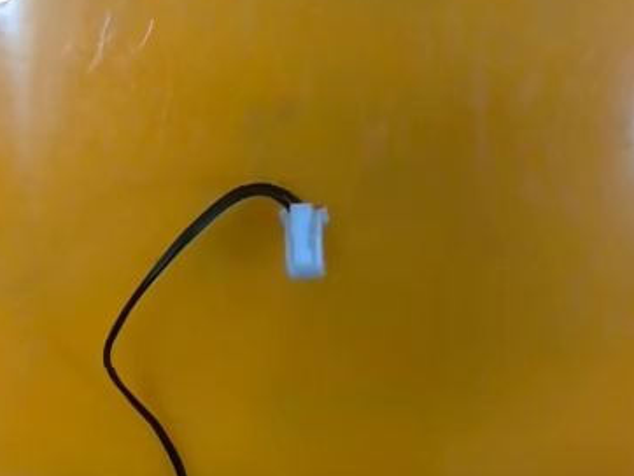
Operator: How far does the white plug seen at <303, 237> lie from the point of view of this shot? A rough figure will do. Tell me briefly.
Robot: Estimated at 9 cm.
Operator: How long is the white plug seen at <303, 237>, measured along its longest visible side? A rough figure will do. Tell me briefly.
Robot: 1 cm, roughly.
